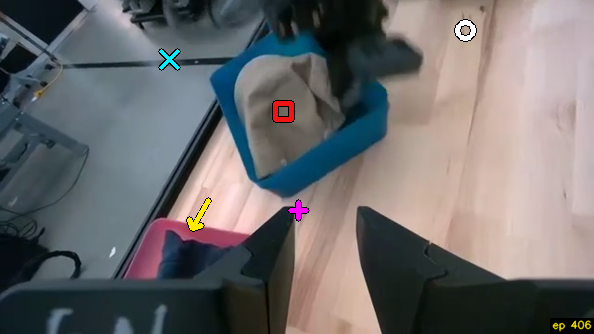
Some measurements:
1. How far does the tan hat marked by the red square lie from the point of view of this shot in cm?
39.5
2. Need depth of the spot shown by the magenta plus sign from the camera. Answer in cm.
38.5
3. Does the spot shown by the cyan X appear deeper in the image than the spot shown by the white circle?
yes
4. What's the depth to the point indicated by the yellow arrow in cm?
36.6
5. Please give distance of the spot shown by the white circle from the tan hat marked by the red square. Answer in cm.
28.9
